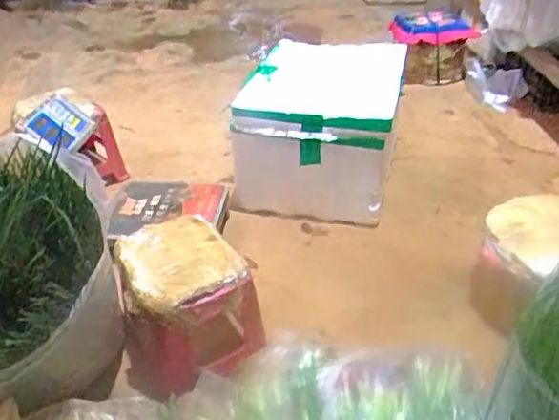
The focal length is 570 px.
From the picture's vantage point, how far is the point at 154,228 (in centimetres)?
128.2

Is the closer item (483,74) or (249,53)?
(483,74)

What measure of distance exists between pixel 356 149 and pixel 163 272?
611 millimetres

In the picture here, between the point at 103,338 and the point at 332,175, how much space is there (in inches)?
28.43

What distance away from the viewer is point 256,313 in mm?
1299

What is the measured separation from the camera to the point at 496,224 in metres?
1.299

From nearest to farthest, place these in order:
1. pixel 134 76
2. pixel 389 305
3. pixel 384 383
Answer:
pixel 384 383 → pixel 389 305 → pixel 134 76

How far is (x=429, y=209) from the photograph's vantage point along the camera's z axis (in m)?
1.597

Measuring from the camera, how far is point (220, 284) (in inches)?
44.07

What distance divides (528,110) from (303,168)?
1.034 m

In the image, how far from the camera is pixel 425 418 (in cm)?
90.9

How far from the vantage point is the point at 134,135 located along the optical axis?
2070 mm

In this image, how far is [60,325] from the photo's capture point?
2.852 ft

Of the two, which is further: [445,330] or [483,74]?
[483,74]

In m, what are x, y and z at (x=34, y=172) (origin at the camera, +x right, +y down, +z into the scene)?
(-0.447, -0.069, 1.049)

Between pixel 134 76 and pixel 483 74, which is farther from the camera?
pixel 134 76

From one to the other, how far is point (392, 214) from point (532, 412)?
0.942 m

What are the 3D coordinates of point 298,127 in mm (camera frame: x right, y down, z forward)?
(48, -212, 1472)

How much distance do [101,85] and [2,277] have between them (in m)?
2.017

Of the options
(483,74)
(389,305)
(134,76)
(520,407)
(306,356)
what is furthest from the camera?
(134,76)

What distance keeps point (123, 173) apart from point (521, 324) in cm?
147.2

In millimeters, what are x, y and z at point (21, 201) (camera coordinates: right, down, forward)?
(-430, -14, 955)

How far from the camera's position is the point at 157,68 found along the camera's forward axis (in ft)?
8.584
